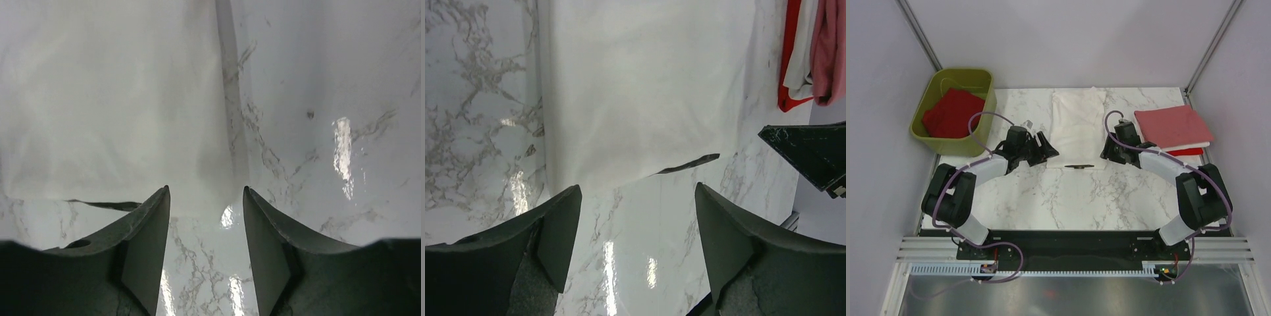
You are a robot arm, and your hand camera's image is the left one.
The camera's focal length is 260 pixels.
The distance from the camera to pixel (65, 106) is 8.8 in.
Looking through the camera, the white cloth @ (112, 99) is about 8.2 in away.
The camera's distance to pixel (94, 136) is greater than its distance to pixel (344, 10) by 2.8 in.
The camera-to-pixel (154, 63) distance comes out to 7.5 in.
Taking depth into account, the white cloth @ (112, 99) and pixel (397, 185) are 8.3 in apart.
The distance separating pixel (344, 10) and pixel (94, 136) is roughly 7.8 in.
